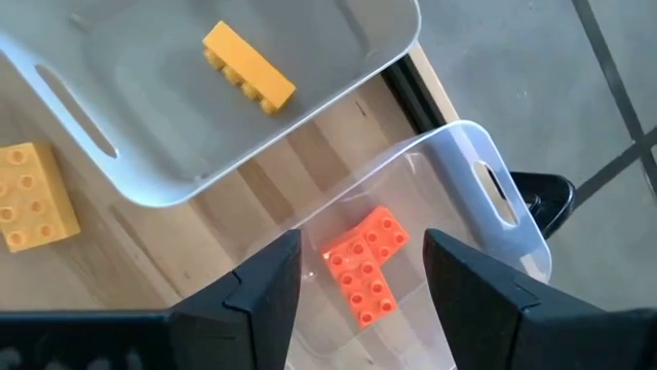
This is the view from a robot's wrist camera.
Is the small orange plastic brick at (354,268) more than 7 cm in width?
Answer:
No
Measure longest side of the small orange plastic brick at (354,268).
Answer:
6.4 cm
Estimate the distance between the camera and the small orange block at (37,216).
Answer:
20.7 cm
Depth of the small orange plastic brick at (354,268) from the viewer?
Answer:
23.4 cm
